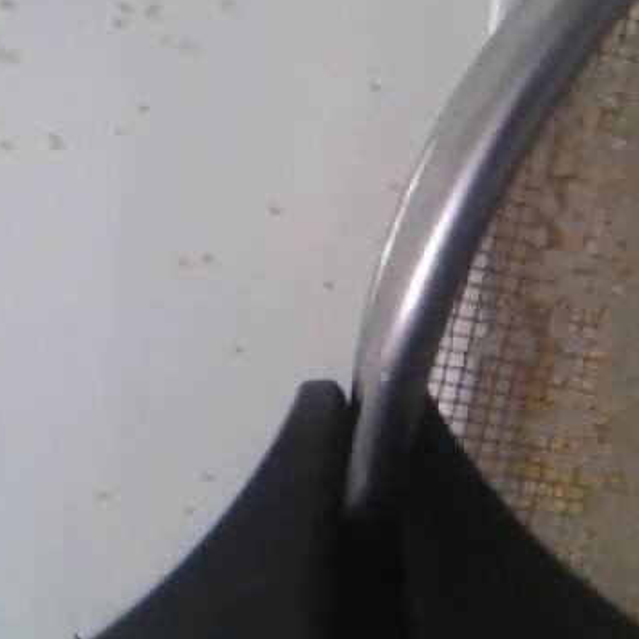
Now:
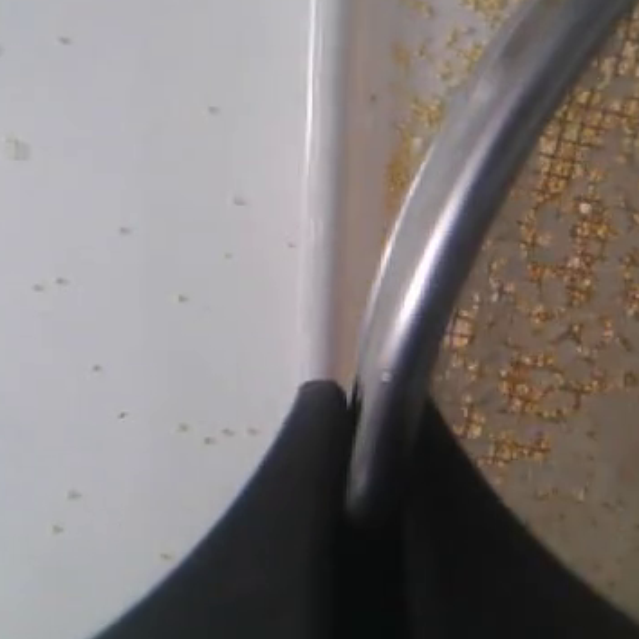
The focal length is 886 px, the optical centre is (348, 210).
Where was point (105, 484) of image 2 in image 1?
[227, 462]
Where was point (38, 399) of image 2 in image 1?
[166, 374]
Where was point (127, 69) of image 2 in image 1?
[281, 38]
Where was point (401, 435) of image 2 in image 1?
on the gripper
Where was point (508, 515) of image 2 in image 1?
on the gripper
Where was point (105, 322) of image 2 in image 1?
[239, 300]
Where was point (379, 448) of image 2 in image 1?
on the gripper
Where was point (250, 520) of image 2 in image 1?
on the gripper
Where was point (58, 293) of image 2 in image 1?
[194, 267]
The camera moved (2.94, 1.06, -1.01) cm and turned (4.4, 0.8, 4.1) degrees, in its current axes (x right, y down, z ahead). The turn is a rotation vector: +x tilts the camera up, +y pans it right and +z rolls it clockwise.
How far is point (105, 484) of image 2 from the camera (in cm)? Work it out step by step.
In image 1: (227, 462)
Lens distortion: small
With the camera's turn undone = (227, 462) rotated by (-4.4, -0.8, -4.1) degrees = (232, 547)
Parallax in x = 232 - 105 = 127 px
Pixels from centre = 232 - 348 = -116 px
Depth = (focal length · move right - pixels from centre · move ahead) / parallax = (886 · 2.94 - (-116) · (-1.01)) / 127 = (2604.84 - 117.16) / 127 = 2487.68 / 127 = 19.6 cm
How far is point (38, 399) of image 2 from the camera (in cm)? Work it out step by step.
In image 1: (166, 374)
Lens distortion: small
With the camera's turn undone = (166, 374) rotated by (-4.4, -0.8, -4.1) degrees = (165, 459)
Parallax in x = 165 - 38 = 127 px
Pixels from centre = 165 - 348 = -183 px
Depth = (focal length · move right - pixels from centre · move ahead) / parallax = (886 · 2.94 - (-183) · (-1.01)) / 127 = (2604.84 - 184.83) / 127 = 2420.01 / 127 = 19.1 cm
